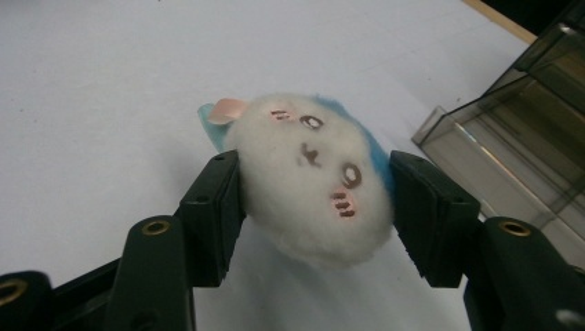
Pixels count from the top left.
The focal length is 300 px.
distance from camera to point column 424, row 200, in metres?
Roughly 0.079 m.
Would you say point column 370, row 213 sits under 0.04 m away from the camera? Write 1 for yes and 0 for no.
0
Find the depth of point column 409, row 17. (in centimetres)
Roughly 29.2 cm.
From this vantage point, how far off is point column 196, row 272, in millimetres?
Roughly 73 mm.
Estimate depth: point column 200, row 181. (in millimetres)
Roughly 80 mm.
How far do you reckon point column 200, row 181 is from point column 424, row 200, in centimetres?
Roughly 6.0 cm.
